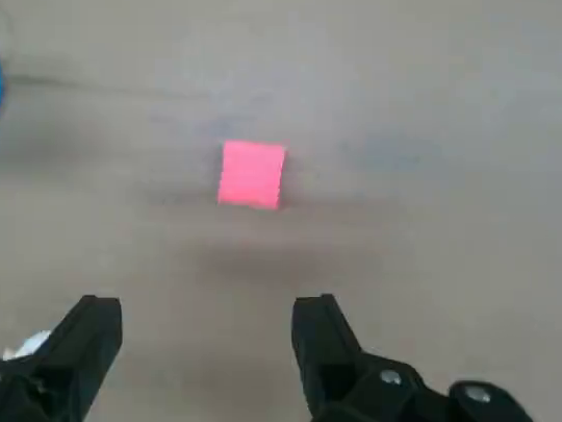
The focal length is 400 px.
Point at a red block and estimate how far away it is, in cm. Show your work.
Location: (251, 164)
Edges: (221, 170), (280, 177)
Size in the image = sqrt((280 - 221)^2 + (177 - 170)^2) = 59 px
Actual size: about 6.2 cm
Distance from the camera = focal length * actual size / size in the image = 400 * 6.2 / 59 = 42.0 cm
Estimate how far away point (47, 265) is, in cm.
53.6
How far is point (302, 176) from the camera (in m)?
0.518
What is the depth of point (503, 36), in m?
0.495
